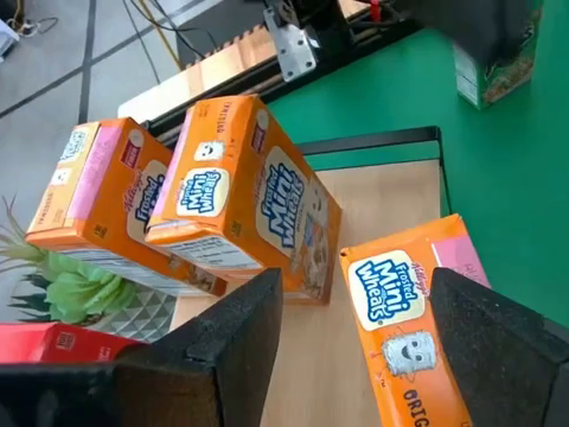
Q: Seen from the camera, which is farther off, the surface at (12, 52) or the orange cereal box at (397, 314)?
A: That would be the surface at (12, 52).
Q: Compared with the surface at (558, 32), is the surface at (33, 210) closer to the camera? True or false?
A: False
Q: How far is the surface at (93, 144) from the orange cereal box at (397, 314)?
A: Around 0.6 feet.
